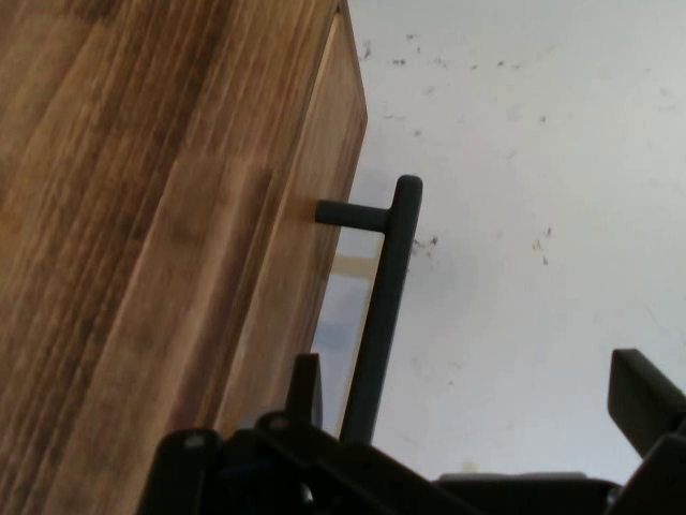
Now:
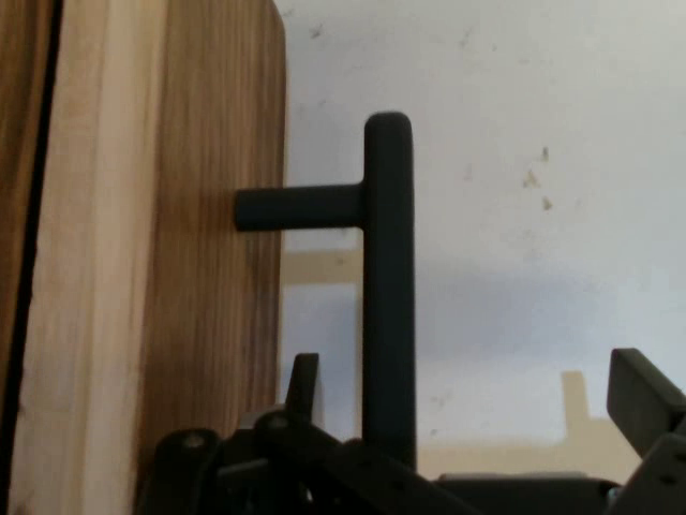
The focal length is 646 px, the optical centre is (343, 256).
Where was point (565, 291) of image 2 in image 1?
[547, 315]
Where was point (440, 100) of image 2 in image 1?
[489, 187]
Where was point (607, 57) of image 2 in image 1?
[598, 182]
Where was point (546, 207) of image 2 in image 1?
[544, 263]
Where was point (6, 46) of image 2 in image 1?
[297, 105]
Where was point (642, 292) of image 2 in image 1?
[594, 324]
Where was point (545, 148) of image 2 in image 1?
[549, 228]
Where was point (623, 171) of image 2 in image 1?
[595, 251]
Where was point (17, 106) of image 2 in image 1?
[296, 134]
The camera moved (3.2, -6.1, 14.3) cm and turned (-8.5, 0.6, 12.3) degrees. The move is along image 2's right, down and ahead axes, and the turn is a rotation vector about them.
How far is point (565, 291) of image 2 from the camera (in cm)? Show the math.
Same point in image 1: (547, 315)
Lens distortion: small
With the camera's turn undone = (547, 315) rotated by (8.5, -0.6, -12.3) degrees = (538, 176)
Shift in y = 176 - 291 = -115 px
Pixels from centre = 176 - 256 = -80 px
Depth = (focal length · move down - pixels from centre · move ahead) / shift = (646 · (-6.1) - (-80) · 14.3) / (-115) = (-3940.6 - (-1144)) / (-115) = -2796.6 / (-115) = 24.3 cm
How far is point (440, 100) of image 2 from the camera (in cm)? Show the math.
Same point in image 1: (489, 187)
Lens distortion: small
With the camera's turn undone = (489, 187) rotated by (8.5, -0.6, -12.3) degrees = (457, 59)
Shift in y = 59 - 100 = -41 px
Pixels from centre = 59 - 256 = -197 px
Depth = (focal length · move down - pixels from centre · move ahead) / shift = (646 · (-6.1) - (-197) · 14.3) / (-41) = (-3940.6 - (-2817.1)) / (-41) = -1123.5 / (-41) = 27.4 cm
